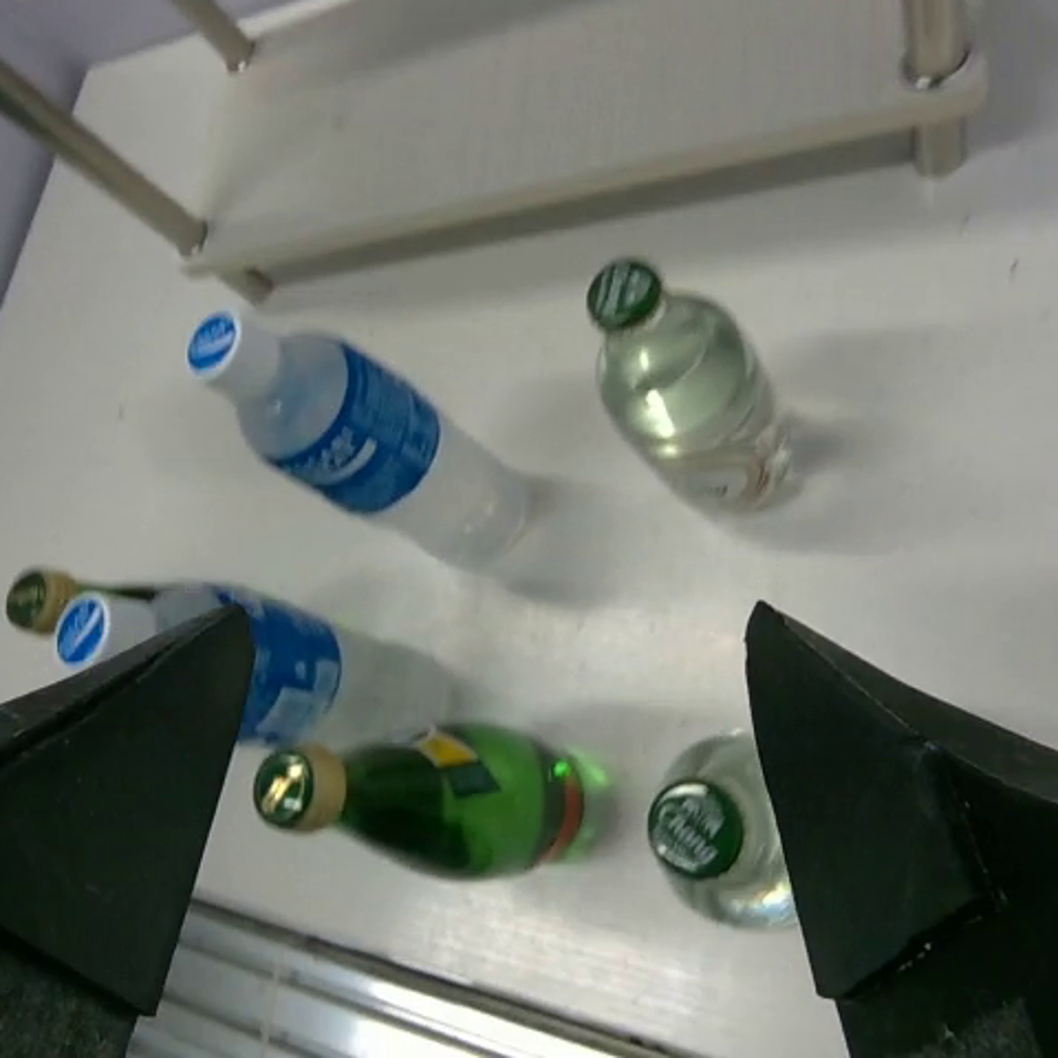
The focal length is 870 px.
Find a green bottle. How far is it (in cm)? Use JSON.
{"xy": [466, 799], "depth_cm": 32.9}
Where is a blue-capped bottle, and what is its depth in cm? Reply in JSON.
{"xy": [342, 684], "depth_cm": 39.1}
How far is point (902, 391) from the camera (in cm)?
41.3
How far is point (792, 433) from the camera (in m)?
0.431
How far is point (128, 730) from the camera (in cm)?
10.6
